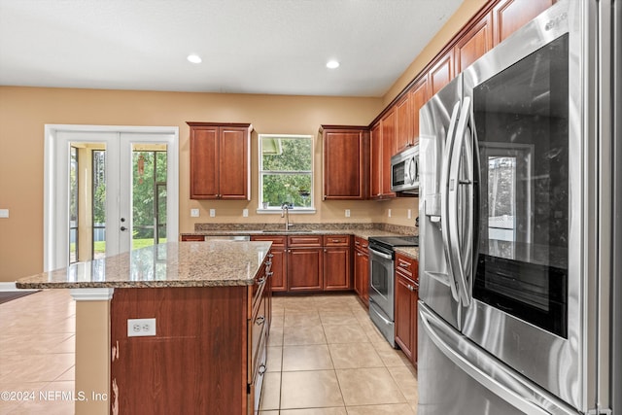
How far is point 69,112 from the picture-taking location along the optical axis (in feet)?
14.9

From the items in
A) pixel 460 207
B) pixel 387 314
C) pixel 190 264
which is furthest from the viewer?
pixel 387 314

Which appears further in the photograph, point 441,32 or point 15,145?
point 15,145

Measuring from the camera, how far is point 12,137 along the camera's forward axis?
4473 mm

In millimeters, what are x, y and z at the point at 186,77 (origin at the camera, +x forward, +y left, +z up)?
(4164, 1736, 1811)

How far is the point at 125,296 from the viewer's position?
1330mm

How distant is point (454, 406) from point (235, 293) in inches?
39.5

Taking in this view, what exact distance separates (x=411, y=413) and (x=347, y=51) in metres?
3.53

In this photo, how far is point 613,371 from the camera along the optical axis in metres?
0.69

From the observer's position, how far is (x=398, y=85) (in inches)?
167

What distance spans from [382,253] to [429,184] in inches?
60.9

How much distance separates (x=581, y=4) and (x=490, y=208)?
563 millimetres

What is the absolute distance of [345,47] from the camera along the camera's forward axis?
11.2ft

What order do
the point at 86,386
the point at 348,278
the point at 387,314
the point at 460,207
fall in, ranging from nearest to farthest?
1. the point at 460,207
2. the point at 86,386
3. the point at 387,314
4. the point at 348,278

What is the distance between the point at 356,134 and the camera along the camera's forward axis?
178 inches

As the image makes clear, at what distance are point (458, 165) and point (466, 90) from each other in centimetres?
29

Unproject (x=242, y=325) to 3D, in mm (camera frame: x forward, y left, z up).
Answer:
(1364, 312, -536)

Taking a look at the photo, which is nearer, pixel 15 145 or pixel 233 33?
pixel 233 33

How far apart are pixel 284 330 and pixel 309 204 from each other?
2.25m

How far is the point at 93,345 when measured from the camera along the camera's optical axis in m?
1.30

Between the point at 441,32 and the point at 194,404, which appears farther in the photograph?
the point at 441,32

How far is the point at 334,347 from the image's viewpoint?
2.68m

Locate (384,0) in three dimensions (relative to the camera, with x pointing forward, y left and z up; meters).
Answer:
(2.65, -0.65, 1.83)
